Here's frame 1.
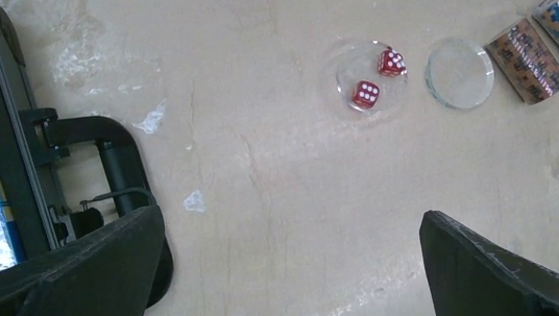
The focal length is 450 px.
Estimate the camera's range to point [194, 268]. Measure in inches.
13.8
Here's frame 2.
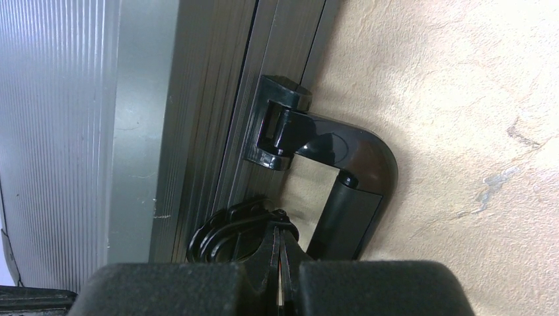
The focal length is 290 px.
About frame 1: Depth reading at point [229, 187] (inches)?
14.1
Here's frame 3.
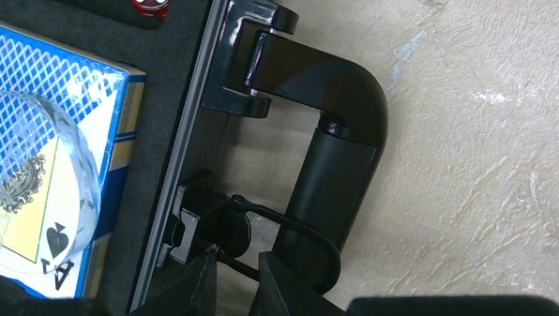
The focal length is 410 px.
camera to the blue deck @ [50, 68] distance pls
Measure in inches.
4.9
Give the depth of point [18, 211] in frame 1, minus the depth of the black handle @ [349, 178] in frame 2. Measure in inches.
6.2
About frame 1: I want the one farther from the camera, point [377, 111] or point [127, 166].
point [377, 111]
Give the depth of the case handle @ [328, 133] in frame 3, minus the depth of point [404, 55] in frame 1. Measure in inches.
-9.5
